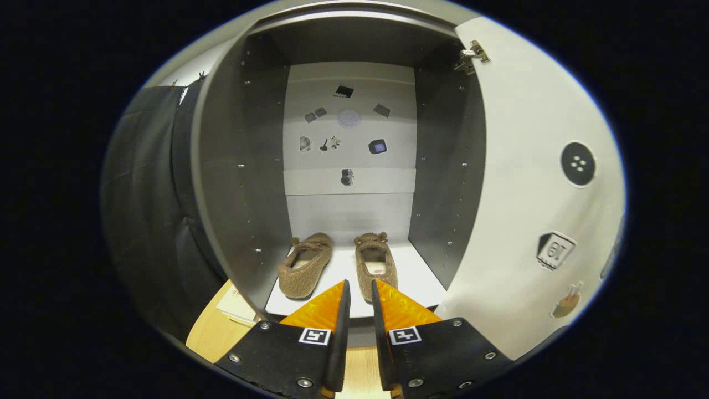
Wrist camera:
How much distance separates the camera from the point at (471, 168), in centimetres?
Roughly 22.5 centimetres from the viewpoint.

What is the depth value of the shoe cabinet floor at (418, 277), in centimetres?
35.0 centimetres, roughly.

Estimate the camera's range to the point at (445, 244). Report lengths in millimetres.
314 millimetres from the camera.

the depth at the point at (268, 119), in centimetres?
I'd estimate 30.1 centimetres.

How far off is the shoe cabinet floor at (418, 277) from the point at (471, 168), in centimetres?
approx 27.2 centimetres

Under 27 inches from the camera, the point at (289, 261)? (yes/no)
yes

